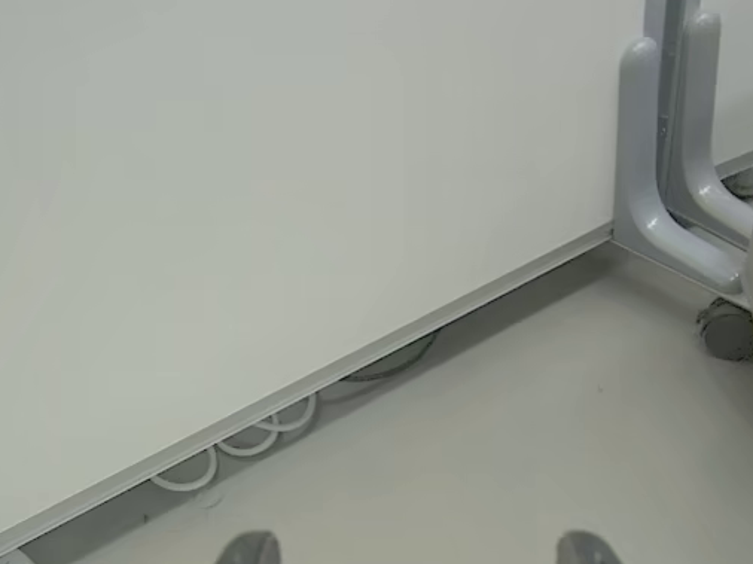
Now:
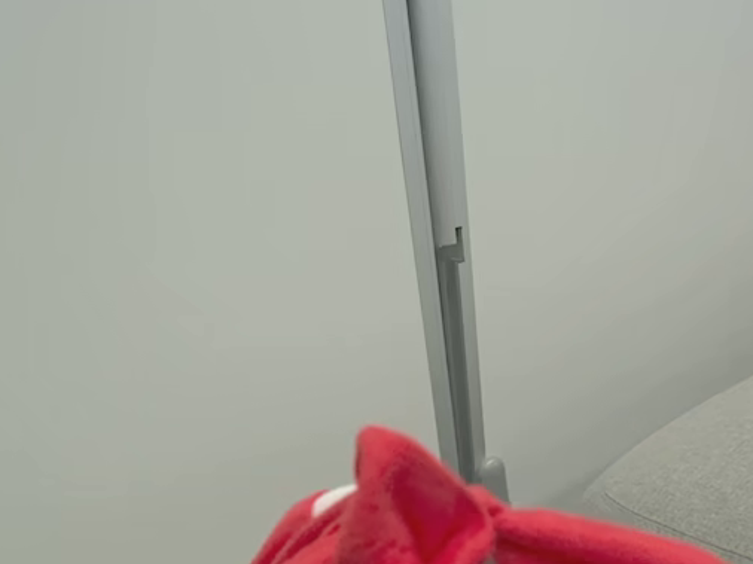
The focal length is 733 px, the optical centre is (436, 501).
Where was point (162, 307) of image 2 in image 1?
out of view
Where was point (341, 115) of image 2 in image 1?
out of view
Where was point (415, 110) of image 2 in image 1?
out of view
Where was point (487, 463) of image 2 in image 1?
[700, 18]
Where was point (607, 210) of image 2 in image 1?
out of view
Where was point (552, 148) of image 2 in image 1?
out of view
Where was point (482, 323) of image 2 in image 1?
out of view
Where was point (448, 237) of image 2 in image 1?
out of view
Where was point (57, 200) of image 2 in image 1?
out of view
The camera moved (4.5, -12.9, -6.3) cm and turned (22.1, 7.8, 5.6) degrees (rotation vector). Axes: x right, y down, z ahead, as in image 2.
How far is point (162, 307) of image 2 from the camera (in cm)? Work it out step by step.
Same point in image 1: out of view, so can't triangulate
Estimated depth ≈ 53.9 cm
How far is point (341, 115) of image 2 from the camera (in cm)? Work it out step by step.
Same point in image 1: out of view, so can't triangulate
Estimated depth ≈ 59.0 cm
